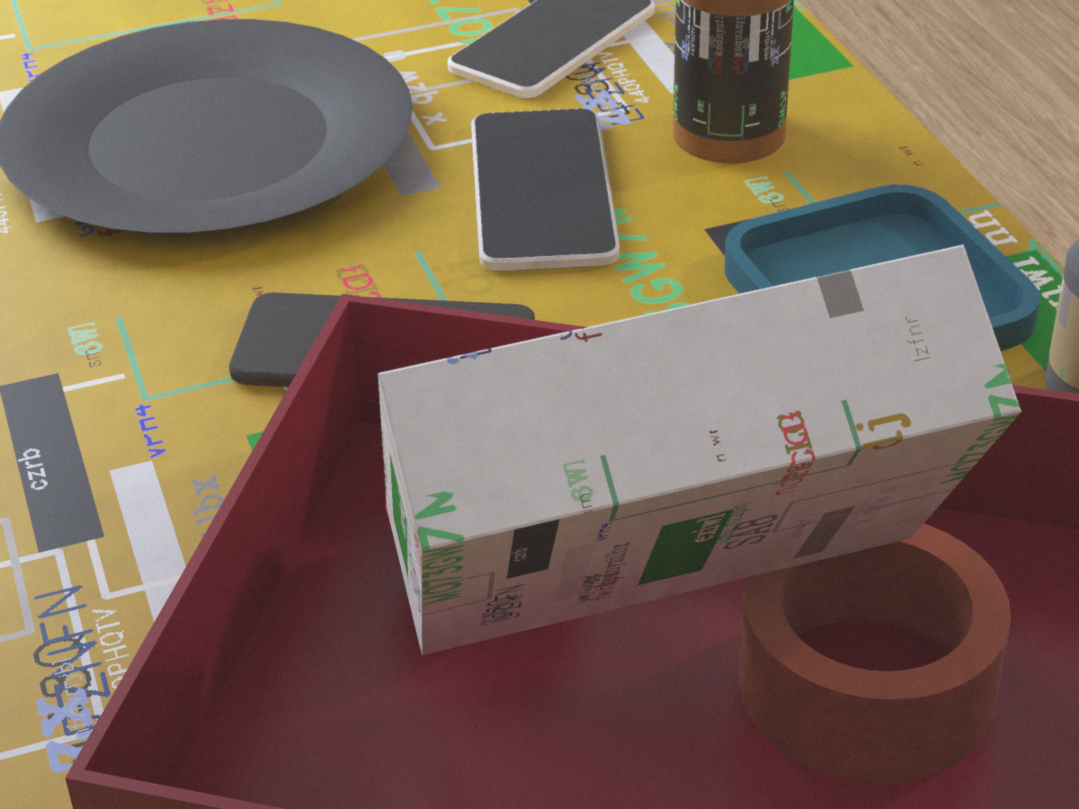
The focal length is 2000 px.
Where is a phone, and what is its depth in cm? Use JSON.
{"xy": [542, 191], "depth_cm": 111.8}
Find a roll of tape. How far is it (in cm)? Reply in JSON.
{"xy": [877, 706], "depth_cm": 76.0}
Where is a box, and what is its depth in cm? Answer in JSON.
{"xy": [687, 445], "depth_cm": 65.7}
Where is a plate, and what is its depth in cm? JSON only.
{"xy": [204, 125], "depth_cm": 118.9}
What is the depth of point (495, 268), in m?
1.069
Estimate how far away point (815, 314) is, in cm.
67.5
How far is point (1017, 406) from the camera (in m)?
0.668
